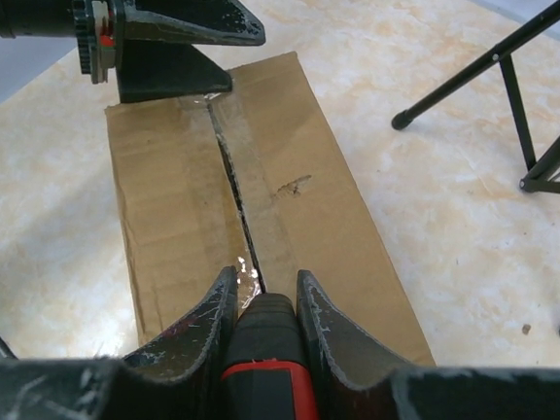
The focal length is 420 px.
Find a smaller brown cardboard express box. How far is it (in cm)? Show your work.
Position in the image: (313, 232)
Edges: (131, 280), (365, 206)
Size in the image = sqrt((365 - 131)**2 + (280 - 206)**2) = 245 px
True size ~ 14.6 cm
Depth = focal length * true size / size in the image = 420 * 14.6 / 245 = 25.0 cm
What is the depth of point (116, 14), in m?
0.196
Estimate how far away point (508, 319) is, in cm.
39.7
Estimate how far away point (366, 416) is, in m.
0.040
